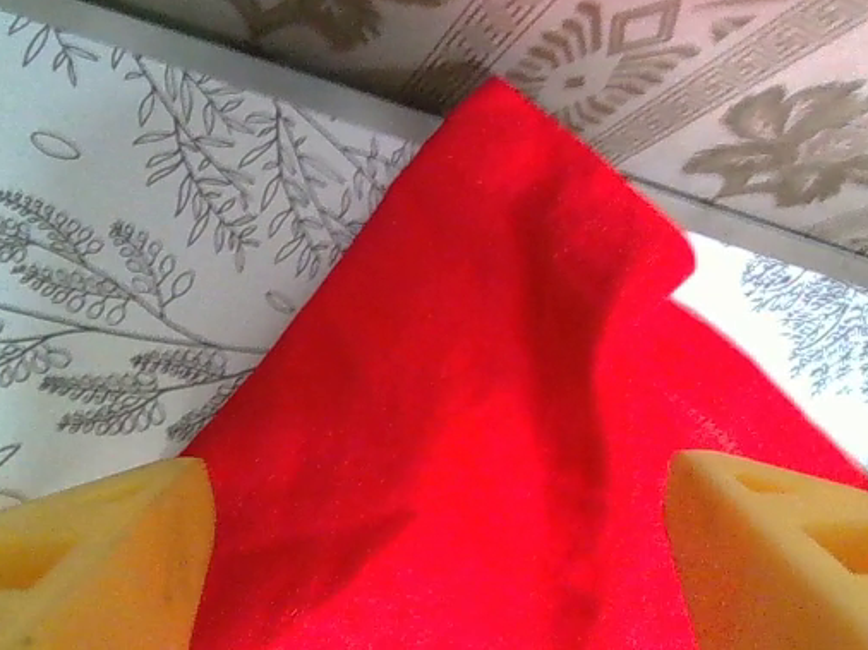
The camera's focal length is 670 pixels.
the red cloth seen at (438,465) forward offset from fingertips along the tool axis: 2.0 cm
